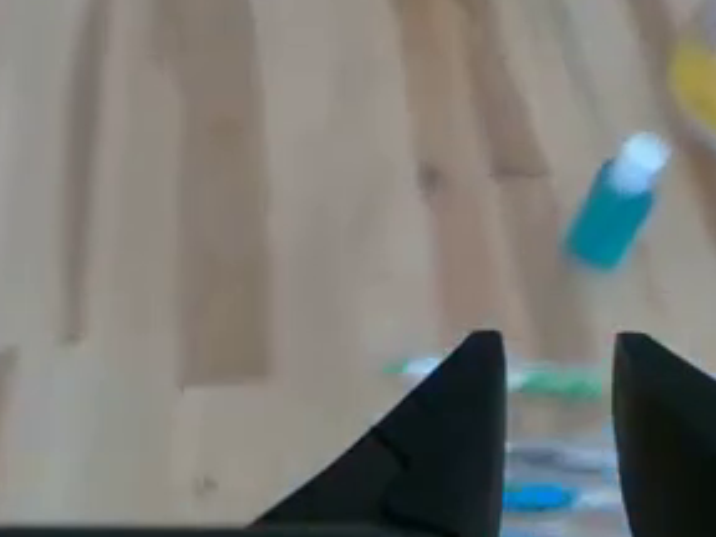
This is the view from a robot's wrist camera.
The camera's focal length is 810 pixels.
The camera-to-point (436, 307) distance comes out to 438 mm.
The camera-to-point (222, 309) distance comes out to 430 mm.
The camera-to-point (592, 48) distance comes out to 543 mm.
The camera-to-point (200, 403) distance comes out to 405 mm.
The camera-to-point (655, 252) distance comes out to 464 mm.
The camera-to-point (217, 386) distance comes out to 410 mm.
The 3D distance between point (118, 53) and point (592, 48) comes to 309 mm.
